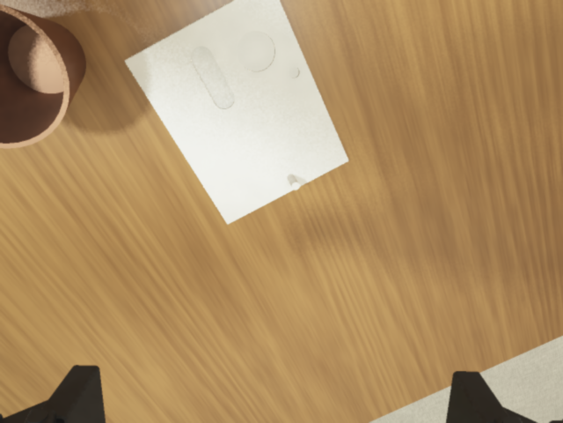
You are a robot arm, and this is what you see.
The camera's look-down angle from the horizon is 63°.
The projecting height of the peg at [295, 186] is 0.022 m.
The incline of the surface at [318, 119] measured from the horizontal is 0°.
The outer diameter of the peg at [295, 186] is 0.007 m.
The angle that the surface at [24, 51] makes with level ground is 0°.
